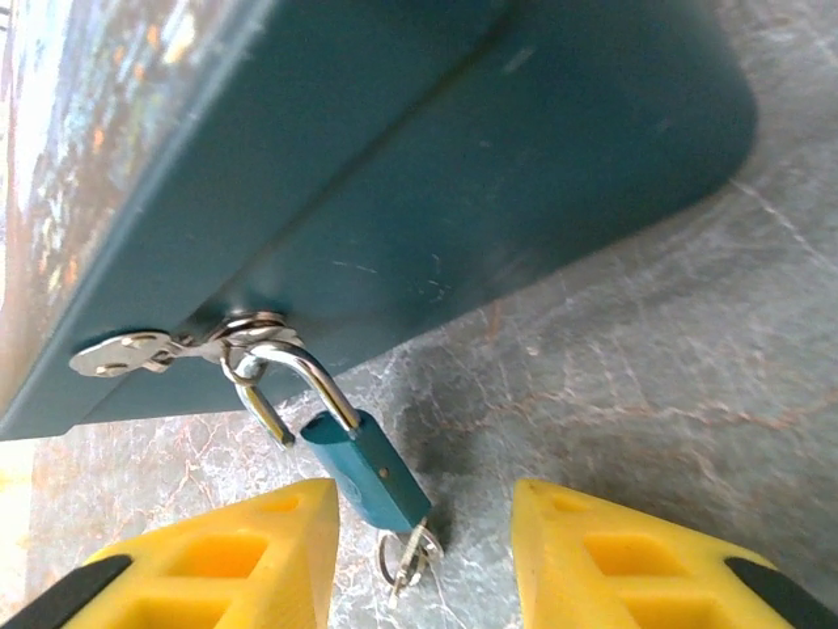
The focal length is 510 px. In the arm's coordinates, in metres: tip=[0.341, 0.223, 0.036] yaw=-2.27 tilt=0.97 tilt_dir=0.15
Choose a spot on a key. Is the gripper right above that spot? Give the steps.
Key: at (413, 558)
Going straight down, the gripper lands at: (496, 486)
Error right in the picture ≈ -0.023 m
Error up in the picture ≈ -0.019 m
Picture right, in the arm's axes = (cos(yaw), sin(yaw)) = (cos(-2.27), sin(-2.27)) = (-0.644, -0.765)
Picture up, in the arm's axes = (-sin(yaw), cos(yaw)) = (0.765, -0.644)
Move = error right * picture right + error up * picture up = -0.023 * (-0.644, -0.765) + (-0.019) * (0.765, -0.644) = (0.000, 0.030) m
Goal = tip + move = (0.341, 0.223) + (0.000, 0.030) = (0.341, 0.253) m
Distance to move = sqrt(0.000^2 + 0.030^2) = 0.030 m
Lined up (within 0.02 m)? 0.030 >= 0.02, so no
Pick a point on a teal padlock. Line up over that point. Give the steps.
Teal padlock: at (367, 469)
Going straight down, the gripper lands at: (496, 486)
Error right in the picture ≈ -0.013 m
Error up in the picture ≈ 0.005 m
Picture right, in the arm's axes = (cos(yaw), sin(yaw)) = (cos(-2.27), sin(-2.27)) = (-0.644, -0.765)
Picture up, in the arm's axes = (-sin(yaw), cos(yaw)) = (0.765, -0.644)
Move = error right * picture right + error up * picture up = -0.013 * (-0.644, -0.765) + 0.005 * (0.765, -0.644) = (0.012, 0.007) m
Goal = tip + move = (0.341, 0.223) + (0.012, 0.007) = (0.353, 0.230) m
Distance to move = sqrt(0.012^2 + 0.007^2) = 0.014 m
Lined up before moving (within 0.02 m)? 0.014 < 0.02, so yes
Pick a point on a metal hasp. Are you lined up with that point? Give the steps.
Metal hasp: at (131, 351)
Going straight down, the gripper lands at: (496, 486)
Error right in the picture ≈ -0.023 m
Error up in the picture ≈ 0.027 m
Picture right, in the arm's axes = (cos(yaw), sin(yaw)) = (cos(-2.27), sin(-2.27)) = (-0.644, -0.765)
Picture up, in the arm's axes = (-sin(yaw), cos(yaw)) = (0.765, -0.644)
Move = error right * picture right + error up * picture up = -0.023 * (-0.644, -0.765) + 0.027 * (0.765, -0.644) = (0.035, 0.000) m
Goal = tip + move = (0.341, 0.223) + (0.035, 0.000) = (0.376, 0.223) m
Distance to move = sqrt(0.035^2 + 0.000^2) = 0.035 m
Lined up (within 0.02 m)? 0.035 >= 0.02, so no
